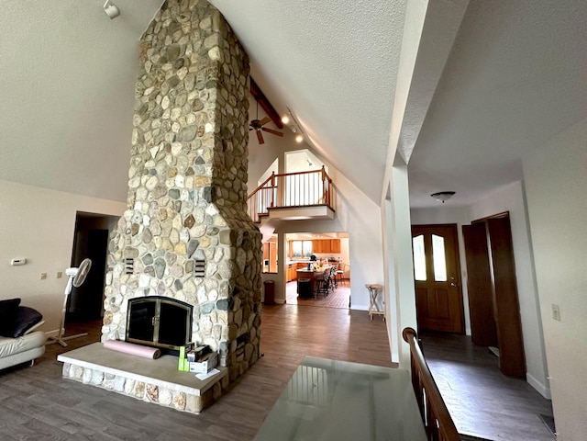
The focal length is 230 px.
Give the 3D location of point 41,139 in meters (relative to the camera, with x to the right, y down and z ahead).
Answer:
(-3.96, -1.28, 3.67)

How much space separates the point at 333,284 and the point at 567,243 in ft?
30.8

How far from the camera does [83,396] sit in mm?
2432

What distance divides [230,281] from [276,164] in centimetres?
675

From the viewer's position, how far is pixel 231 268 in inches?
107

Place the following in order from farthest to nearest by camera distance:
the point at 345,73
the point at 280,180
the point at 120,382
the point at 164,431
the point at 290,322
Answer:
the point at 280,180 > the point at 290,322 > the point at 120,382 > the point at 164,431 > the point at 345,73

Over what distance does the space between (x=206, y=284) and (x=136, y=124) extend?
272 cm

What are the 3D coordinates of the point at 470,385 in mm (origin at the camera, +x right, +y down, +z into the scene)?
(2246, 2083, 2953)

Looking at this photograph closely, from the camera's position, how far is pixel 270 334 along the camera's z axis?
438 cm

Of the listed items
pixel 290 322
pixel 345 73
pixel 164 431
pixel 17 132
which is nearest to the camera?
pixel 345 73

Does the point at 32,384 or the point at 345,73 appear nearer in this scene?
the point at 345,73

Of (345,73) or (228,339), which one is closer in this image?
(345,73)

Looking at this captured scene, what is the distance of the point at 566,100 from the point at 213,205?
3077 millimetres

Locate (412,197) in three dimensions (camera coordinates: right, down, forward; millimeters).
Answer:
(2060, -390, 4047)

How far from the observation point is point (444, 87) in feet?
4.41

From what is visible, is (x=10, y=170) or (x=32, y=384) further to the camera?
(x=10, y=170)

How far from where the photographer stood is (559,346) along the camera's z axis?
1911mm

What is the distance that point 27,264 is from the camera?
3.97 m

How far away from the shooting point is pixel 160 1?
3.58 metres

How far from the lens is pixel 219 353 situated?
262 cm

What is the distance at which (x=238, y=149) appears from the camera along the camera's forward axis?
11.6 feet

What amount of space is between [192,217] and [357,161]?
8.02 feet

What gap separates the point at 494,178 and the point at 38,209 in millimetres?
7194
